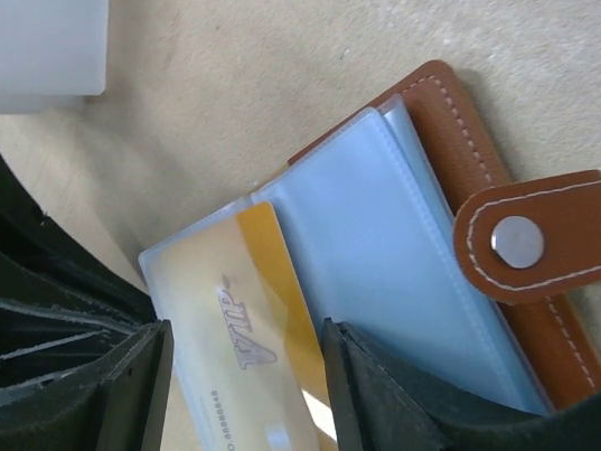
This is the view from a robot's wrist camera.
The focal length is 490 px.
Input: Find how much deeper pixel 46,269 is than pixel 116,397 in this image. Measure in centimetres.
Output: approximately 9.5 cm
Input: Find how much deeper the orange-yellow credit card at 249,322 is than the brown leather card holder at 434,90 in this image. Measure in centimetres.
Output: approximately 3.9 cm
Input: Find how much deeper pixel 253,272 is than pixel 508,118 in this image. Measure in centimetres.
Output: approximately 3.7 cm
Input: Find how much deeper pixel 249,93 is than pixel 304,261 in this image. Measure in centimetres.
Output: approximately 2.8 cm
Input: How far off is pixel 87,341 from whoever took this picture (centimetres)?
Output: approximately 18.9 cm
Input: How far is pixel 508,118 away from the brown leather card holder at 434,90 (centimetres)?
Output: approximately 1.9 cm
Input: What's the distance between pixel 249,93 and the orange-yellow credit card at 249,322 (centimetres)?
Output: approximately 8.1 cm
Input: Estimate how far pixel 253,272 lies from pixel 87,341 in the physical scene. Measure in centimetres.
Output: approximately 8.3 cm
